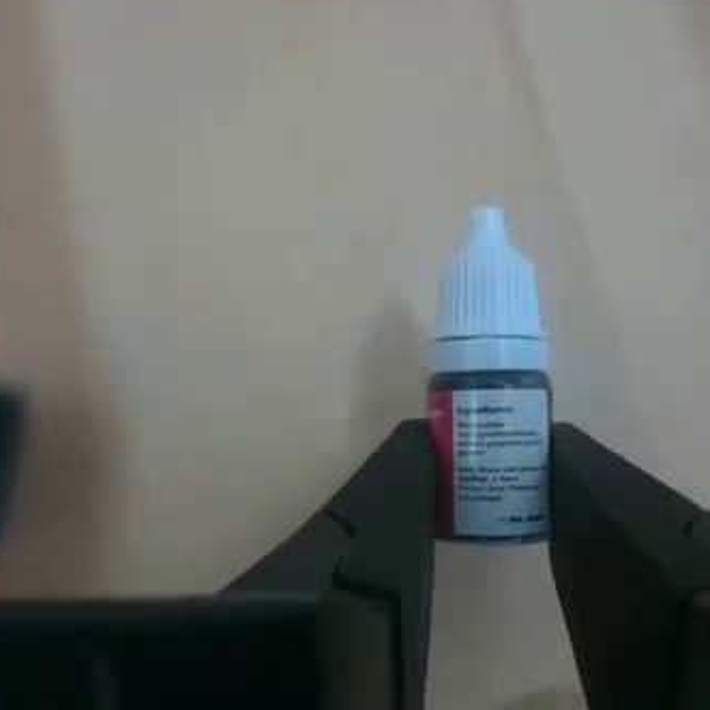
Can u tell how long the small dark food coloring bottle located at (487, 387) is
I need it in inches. 1.9 inches
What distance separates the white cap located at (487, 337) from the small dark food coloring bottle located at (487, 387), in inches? 0.3 inches
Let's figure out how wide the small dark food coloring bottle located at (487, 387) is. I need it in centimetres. 1.6 centimetres
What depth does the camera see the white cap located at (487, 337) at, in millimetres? 98 millimetres
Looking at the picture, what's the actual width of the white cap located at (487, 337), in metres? 0.014 metres
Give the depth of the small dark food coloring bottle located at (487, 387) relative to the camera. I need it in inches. 3.8 inches
